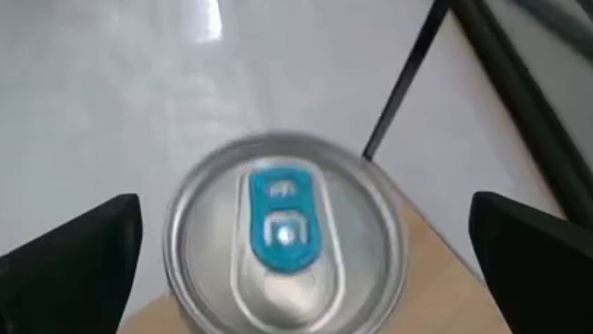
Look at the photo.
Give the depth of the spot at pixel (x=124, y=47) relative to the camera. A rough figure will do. 35 centimeters
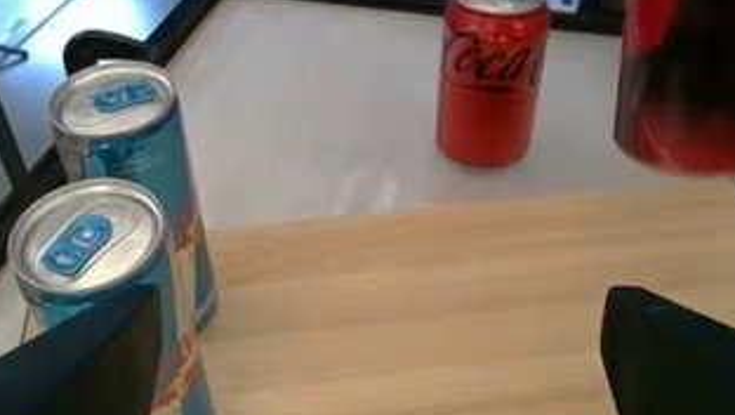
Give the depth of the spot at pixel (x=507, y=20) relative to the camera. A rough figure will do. 46 centimeters
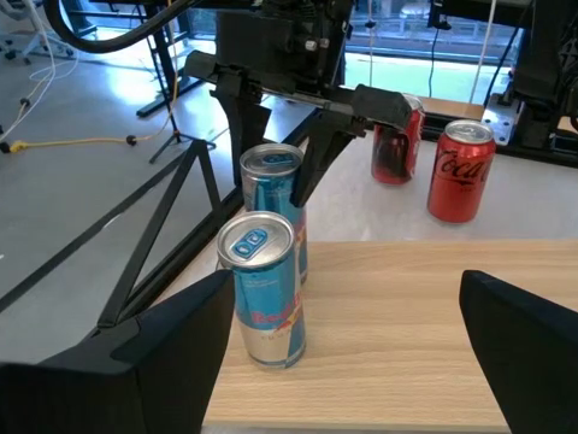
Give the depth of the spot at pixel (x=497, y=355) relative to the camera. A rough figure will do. 9 centimeters
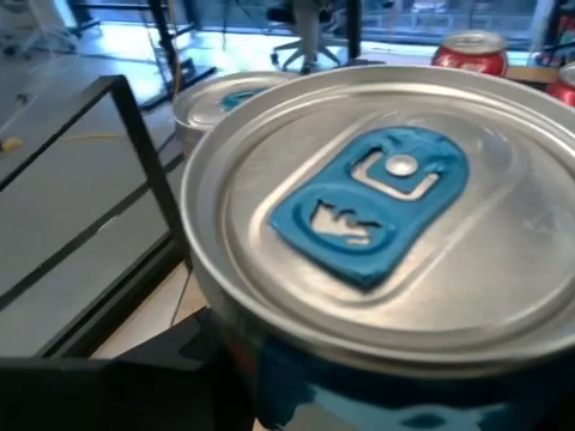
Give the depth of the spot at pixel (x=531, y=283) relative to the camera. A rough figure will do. 6 centimeters
